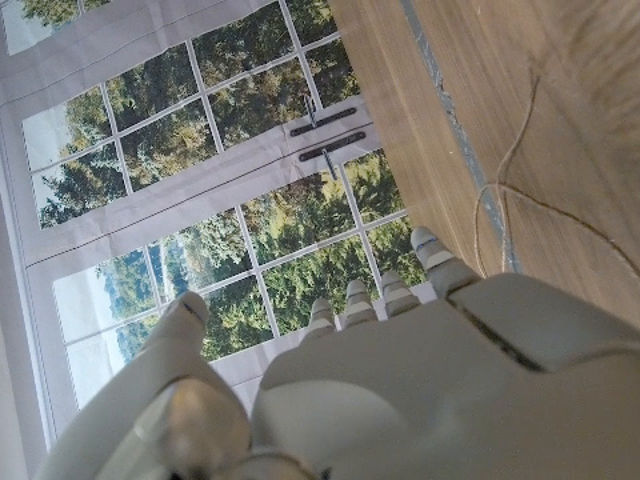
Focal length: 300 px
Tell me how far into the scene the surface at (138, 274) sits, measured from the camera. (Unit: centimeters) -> I'd say 54.8 cm.
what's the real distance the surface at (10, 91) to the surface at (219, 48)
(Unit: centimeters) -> I get 48.2 cm.
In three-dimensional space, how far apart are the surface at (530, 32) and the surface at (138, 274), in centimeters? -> 61.9 cm
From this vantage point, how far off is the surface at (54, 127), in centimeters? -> Close to 60.0 cm.
